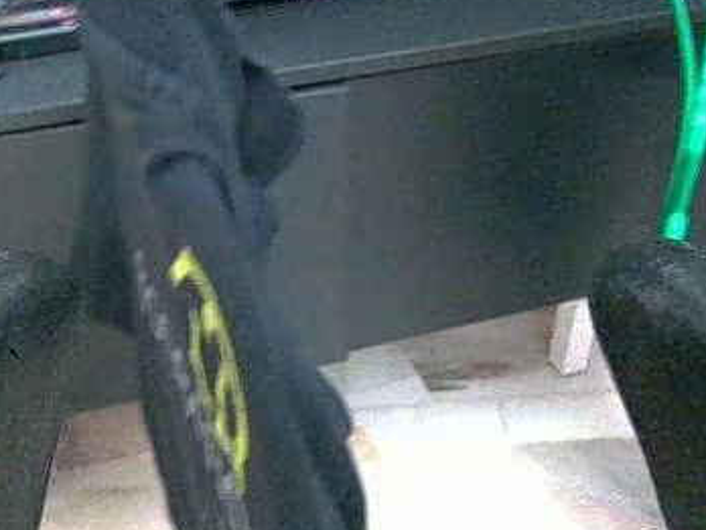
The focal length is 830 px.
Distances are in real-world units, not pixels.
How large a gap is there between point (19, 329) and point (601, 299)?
0.221 ft

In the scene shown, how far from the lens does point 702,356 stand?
3.16 inches

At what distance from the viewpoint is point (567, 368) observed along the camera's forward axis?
115.5 cm

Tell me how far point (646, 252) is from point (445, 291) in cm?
74.3

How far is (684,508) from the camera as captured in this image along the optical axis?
0.282 ft

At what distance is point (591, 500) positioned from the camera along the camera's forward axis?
1.000m

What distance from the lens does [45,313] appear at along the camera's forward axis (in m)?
0.085

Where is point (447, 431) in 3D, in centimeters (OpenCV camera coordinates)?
(11.9, 21.2, 107.2)

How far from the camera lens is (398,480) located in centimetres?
101.4

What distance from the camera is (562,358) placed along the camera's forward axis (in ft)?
3.786

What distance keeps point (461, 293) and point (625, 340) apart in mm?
755

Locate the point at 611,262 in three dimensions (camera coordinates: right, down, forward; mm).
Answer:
(31, 0, 102)

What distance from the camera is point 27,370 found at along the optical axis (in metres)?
0.079
